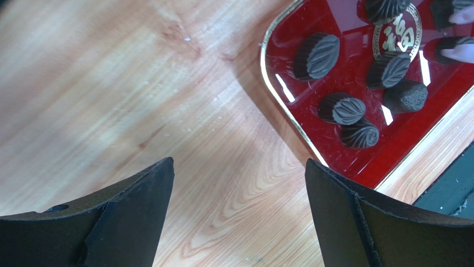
### Which half of the picture would contain the part of the red tray seen at 334,17, left or right, after a flip that keeps the top and bottom edges where they are?
left

### If the camera panned right, would the red tray seen at 334,17's distance from the centre of the view grow?
no

